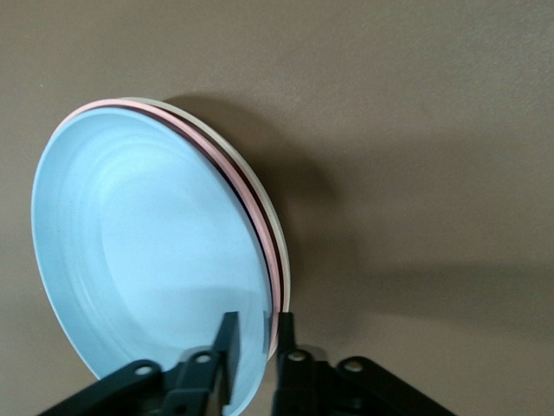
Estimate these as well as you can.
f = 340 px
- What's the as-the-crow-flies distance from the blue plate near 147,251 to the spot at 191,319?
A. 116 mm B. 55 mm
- B
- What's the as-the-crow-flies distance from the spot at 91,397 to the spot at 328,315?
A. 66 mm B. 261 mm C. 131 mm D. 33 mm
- C
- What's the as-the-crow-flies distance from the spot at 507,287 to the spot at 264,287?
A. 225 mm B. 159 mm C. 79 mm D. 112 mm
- D
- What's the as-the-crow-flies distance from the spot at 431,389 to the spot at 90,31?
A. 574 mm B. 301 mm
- B
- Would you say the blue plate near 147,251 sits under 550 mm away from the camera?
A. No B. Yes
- B
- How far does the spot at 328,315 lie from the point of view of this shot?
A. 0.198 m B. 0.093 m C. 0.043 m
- A
